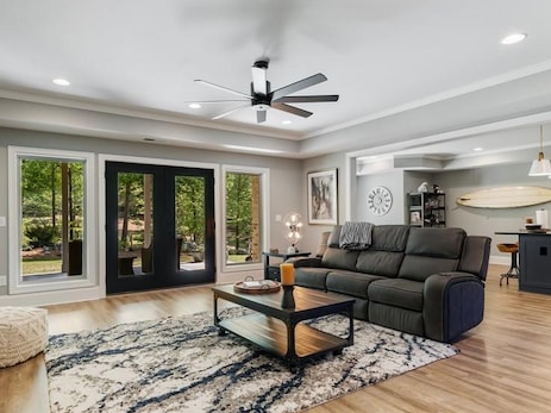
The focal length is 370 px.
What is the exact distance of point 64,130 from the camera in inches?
191

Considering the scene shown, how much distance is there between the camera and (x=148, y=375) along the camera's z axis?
8.50 feet

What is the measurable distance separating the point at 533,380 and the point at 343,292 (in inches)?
75.6

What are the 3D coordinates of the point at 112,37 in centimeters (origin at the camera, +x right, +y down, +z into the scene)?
(-137, -141, 309)

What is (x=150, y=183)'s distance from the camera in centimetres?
583

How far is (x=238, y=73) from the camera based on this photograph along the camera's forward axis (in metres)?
3.95

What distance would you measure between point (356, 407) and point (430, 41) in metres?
2.97

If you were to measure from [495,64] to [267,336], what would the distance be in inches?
136

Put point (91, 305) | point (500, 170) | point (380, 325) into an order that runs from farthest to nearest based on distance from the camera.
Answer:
point (500, 170), point (91, 305), point (380, 325)

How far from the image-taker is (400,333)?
3.61 meters

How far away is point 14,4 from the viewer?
2.57 meters

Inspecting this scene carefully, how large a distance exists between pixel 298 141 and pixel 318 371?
497 cm

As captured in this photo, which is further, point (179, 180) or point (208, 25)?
point (179, 180)

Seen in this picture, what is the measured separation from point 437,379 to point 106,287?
451 centimetres

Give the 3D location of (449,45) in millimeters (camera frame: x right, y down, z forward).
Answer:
(1515, -1404, 3459)

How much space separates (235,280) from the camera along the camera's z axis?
6677 millimetres

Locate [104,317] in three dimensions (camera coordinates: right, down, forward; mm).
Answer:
(-2034, 1313, 4212)

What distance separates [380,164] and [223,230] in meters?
5.34

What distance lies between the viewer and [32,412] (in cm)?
210

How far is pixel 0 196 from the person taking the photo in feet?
15.0

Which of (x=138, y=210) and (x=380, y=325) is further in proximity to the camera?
(x=138, y=210)

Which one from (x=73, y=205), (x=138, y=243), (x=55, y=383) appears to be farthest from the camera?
(x=73, y=205)

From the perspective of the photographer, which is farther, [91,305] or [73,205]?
[73,205]
